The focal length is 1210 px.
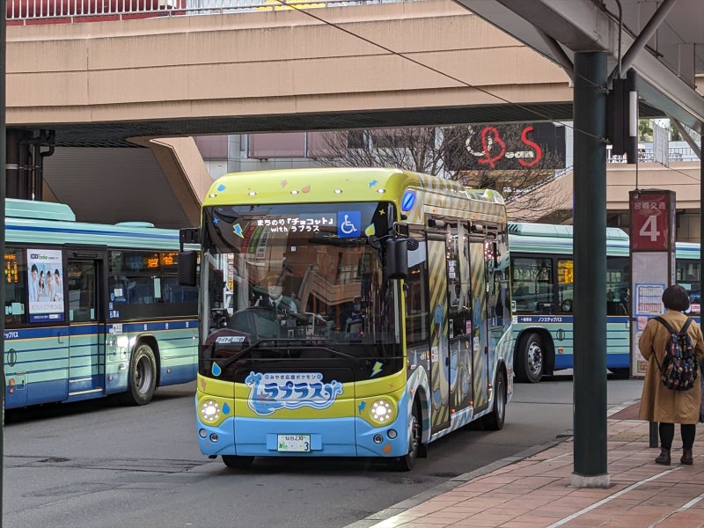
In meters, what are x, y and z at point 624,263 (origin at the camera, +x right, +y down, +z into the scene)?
(5.42, -0.01, 24.08)

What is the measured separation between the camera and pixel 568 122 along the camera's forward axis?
30.8 m

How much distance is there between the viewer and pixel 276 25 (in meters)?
21.8

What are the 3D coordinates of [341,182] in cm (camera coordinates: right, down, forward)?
(-10, -78, 1152)

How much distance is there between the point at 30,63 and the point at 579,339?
16491mm

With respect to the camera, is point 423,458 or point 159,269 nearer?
point 423,458

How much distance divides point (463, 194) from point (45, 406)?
29.0 feet

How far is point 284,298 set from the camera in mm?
11328

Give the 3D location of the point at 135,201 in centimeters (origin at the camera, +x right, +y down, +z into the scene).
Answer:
(-608, -176, 3388)

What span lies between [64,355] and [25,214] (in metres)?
2.06

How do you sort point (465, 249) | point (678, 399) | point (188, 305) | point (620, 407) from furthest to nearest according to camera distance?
point (188, 305) > point (620, 407) > point (465, 249) > point (678, 399)

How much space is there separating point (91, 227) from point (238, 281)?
7.01 m

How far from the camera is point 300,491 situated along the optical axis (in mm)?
10664

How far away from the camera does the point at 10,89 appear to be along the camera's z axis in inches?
932

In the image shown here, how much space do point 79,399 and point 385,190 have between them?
26.0 feet

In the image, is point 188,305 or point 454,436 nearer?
point 454,436

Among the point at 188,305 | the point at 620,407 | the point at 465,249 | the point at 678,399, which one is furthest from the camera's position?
the point at 188,305

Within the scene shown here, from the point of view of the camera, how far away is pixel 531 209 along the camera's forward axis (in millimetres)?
38562

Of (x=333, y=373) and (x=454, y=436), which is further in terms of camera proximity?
(x=454, y=436)

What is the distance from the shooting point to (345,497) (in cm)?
1034

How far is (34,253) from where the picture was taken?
16.5 meters

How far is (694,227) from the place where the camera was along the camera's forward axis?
47.6 m

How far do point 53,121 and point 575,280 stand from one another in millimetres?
15695
